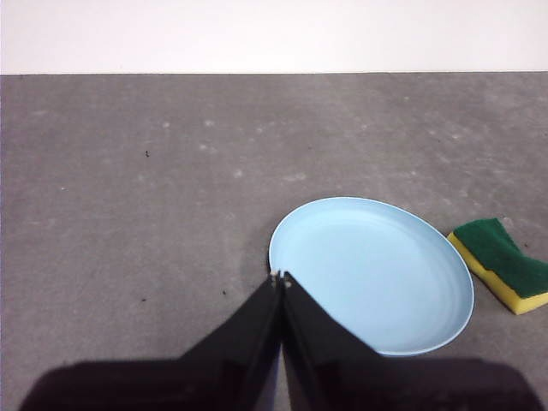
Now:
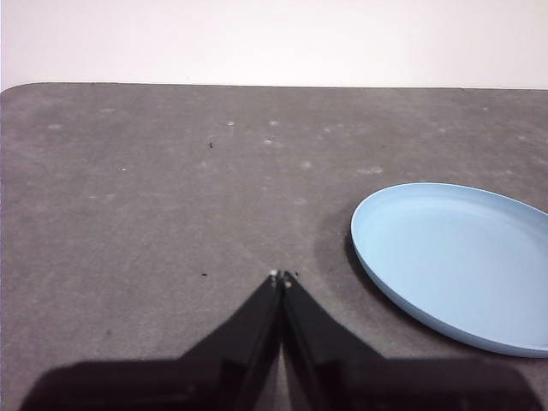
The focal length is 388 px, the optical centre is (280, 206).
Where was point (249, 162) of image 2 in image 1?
[184, 172]
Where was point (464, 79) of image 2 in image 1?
[391, 64]
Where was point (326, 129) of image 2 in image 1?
[258, 129]
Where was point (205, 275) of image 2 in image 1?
[144, 300]
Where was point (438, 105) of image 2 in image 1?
[365, 96]
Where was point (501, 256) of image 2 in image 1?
[390, 263]
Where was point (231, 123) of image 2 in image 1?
[167, 125]
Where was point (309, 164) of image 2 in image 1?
[240, 173]
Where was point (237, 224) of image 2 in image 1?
[173, 245]
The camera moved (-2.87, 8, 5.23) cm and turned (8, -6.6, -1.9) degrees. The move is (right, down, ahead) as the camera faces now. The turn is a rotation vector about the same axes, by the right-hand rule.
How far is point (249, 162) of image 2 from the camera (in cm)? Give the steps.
Same point in image 1: (184, 172)
Lens distortion: small
With the camera's turn undone = (184, 172) rotated by (-8, 6.6, 1.9) degrees = (231, 224)
Parallax in y = 224 - 162 = 62 px
Pixels from centre = 224 - 206 = 18 px
Depth = (focal length · move down - pixels from centre · move ahead) / parallax = (388 · 8 - 18 · 5.23) / 62 = (3104 - 94.14) / 62 = 3009.86 / 62 = 48.5 cm
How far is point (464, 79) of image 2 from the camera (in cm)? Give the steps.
Same point in image 1: (391, 64)
Lens distortion: small
With the camera's turn undone = (391, 64) rotated by (-8, 6.6, 1.9) degrees = (440, 123)
Parallax in y = 123 - 79 = 44 px
Pixels from centre = 123 - 206 = -83 px
Depth = (focal length · move down - pixels from centre · move ahead) / parallax = (388 · 8 - (-83) · 5.23) / 44 = (3104 - (-434.09)) / 44 = 3538.09 / 44 = 80.4 cm
